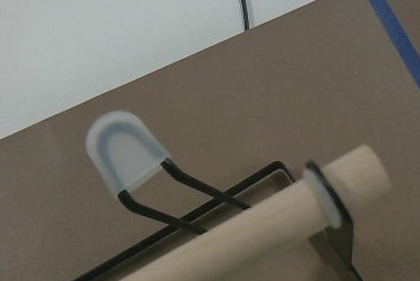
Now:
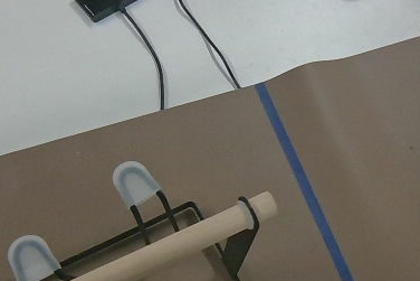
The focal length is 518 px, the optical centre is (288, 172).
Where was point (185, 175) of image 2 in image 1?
[271, 124]
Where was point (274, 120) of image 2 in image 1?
[393, 28]
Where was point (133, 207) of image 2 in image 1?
[126, 197]
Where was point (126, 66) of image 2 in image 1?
out of view
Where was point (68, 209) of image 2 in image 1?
hidden
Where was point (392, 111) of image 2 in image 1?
out of view
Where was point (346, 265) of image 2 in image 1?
out of view
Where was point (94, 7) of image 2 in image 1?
out of view
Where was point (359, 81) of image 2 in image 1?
out of view
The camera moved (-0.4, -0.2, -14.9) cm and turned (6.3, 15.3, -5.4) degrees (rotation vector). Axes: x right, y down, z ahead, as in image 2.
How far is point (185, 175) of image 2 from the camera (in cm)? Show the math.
Same point in image 1: (271, 124)
Lens distortion: small
Without the rotation = (271, 124) rotated by (-6.3, -15.3, 5.4) degrees = (130, 172)
Shift in x = 130 - 185 = -55 px
Pixels from centre = 130 - 288 = -158 px
Depth = (focal length * move right - pixels from centre * move ahead) / shift = (518 * (-0.4) - (-158) * (-14.9)) / (-55) = (-207.2 - 2354.2) / (-55) = -2561.4 / (-55) = 46.6 cm
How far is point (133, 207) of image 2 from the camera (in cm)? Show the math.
Same point in image 1: (126, 197)
Lens distortion: small
Without the rotation = (126, 197) rotated by (-6.3, -15.3, 5.4) degrees = (-52, 237)
Shift in x = -52 - 133 = -185 px
Pixels from centre = -52 - 288 = -340 px
Depth = (focal length * move right - pixels from centre * move ahead) / shift = (518 * (-0.4) - (-340) * (-14.9)) / (-185) = (-207.2 - 5066) / (-185) = -5273.2 / (-185) = 28.5 cm
